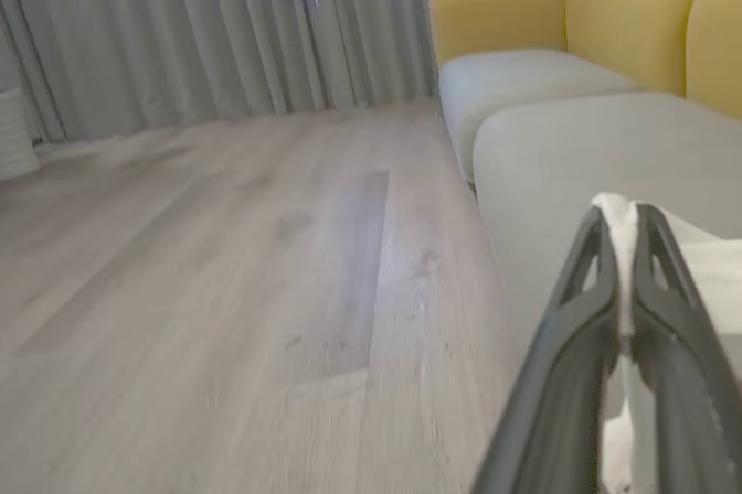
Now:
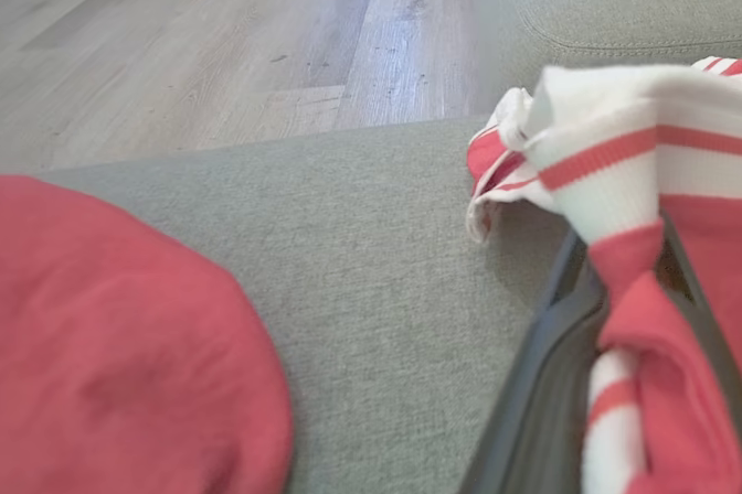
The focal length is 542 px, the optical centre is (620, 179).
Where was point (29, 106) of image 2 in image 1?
[23, 431]
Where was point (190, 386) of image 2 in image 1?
out of view
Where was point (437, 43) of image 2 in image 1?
[456, 303]
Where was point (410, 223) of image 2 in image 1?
out of view
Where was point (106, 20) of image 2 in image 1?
[107, 310]
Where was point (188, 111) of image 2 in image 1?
[200, 424]
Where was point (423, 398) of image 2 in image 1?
out of view
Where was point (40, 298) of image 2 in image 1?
out of view
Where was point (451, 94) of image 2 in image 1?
[480, 366]
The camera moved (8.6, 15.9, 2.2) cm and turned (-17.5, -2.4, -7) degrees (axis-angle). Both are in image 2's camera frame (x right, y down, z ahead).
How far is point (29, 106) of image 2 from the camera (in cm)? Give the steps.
Match in image 1: (23, 431)
Lens distortion: too large to triangulate
Depth ≈ 92.8 cm
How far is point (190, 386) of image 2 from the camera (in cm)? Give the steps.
Match in image 1: out of view, so can't triangulate
Depth ≈ 12.3 cm
